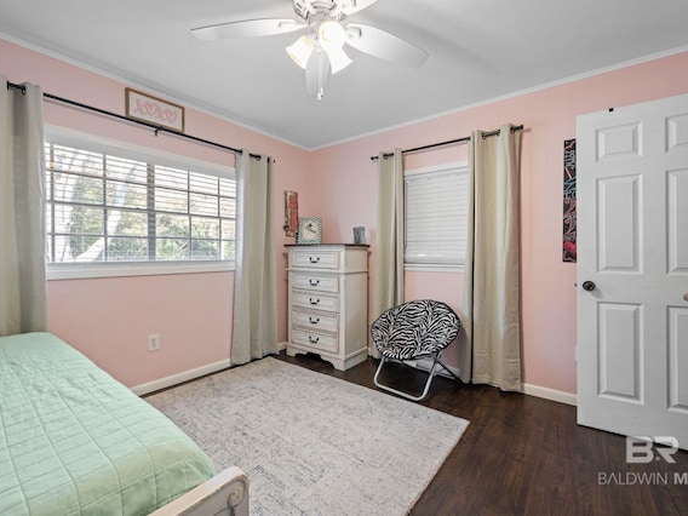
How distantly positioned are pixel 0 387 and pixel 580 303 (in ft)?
9.37

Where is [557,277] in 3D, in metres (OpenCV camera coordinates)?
(1.61, 0.15, 2.28)

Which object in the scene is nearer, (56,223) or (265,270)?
(56,223)

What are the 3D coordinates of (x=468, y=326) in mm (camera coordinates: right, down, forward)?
(1053, 579, 2591)

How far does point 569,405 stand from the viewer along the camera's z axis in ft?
7.22

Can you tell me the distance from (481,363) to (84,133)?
3.42 meters

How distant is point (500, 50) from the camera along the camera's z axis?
193 cm

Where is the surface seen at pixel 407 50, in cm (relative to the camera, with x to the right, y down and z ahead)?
(33, -105, 157)

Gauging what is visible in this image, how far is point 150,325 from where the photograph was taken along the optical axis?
2576mm

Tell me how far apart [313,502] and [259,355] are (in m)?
1.92

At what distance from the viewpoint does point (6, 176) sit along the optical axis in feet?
6.29

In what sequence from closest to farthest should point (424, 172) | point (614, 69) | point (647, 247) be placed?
point (647, 247)
point (614, 69)
point (424, 172)

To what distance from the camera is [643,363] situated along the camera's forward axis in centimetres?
175

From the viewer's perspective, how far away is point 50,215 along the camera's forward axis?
2.17 metres

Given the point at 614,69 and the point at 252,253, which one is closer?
the point at 614,69

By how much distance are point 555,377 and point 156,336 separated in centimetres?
313

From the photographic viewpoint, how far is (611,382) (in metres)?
1.85

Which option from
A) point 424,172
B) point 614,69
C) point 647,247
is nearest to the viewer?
point 647,247

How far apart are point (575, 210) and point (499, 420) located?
5.11 ft

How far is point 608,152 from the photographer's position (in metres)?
1.85

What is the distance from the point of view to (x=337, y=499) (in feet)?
4.68

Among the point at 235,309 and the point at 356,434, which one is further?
the point at 235,309

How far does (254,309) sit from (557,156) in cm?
296
